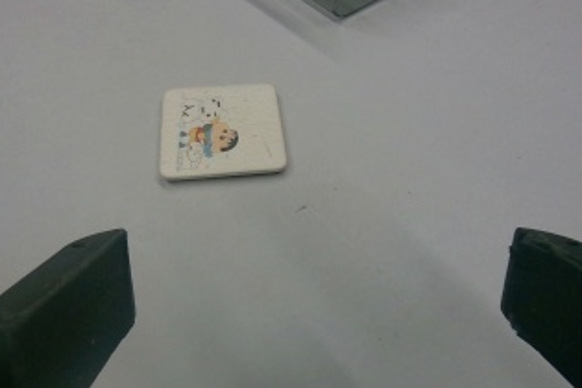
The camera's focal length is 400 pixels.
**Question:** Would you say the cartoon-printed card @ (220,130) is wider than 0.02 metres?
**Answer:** yes

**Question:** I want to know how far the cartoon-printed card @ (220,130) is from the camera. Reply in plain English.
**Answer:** About 0.193 metres.

